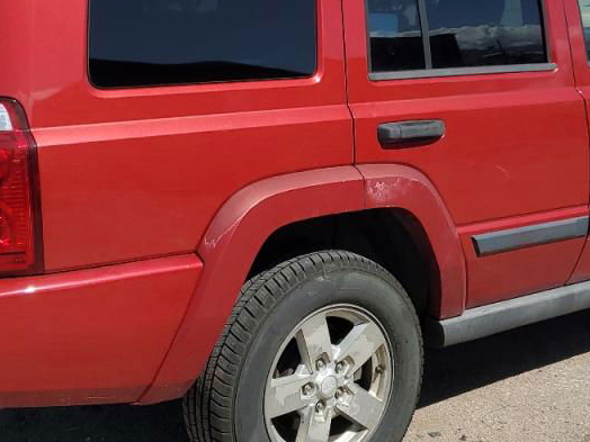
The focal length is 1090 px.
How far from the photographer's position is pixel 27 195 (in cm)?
281

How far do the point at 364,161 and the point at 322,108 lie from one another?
0.22 m

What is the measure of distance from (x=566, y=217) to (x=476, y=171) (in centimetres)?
50

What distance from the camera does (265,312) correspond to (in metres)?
3.21

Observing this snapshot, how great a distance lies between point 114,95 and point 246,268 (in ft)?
2.05

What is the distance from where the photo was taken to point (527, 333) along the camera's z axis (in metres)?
5.11

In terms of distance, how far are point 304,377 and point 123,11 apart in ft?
4.07

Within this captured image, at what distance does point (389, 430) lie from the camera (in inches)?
143

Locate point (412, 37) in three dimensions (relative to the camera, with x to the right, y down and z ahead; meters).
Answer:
(0.39, -0.61, 3.57)

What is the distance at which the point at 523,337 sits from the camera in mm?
5048

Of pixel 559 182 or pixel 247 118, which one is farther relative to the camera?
pixel 559 182

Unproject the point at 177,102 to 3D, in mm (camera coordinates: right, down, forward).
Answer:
(-326, -329, 3023)

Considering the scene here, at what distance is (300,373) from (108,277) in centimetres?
75

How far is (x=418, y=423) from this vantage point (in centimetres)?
414

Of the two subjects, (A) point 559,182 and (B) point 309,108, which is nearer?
(B) point 309,108

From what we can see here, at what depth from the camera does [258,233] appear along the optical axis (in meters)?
3.15

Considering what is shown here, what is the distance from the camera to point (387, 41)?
3.51 metres

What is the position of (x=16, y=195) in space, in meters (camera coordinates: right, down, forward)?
(-0.71, -0.07, 2.80)

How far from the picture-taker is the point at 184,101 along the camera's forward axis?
3.04m

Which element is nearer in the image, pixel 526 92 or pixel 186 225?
pixel 186 225

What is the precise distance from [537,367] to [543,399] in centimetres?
37
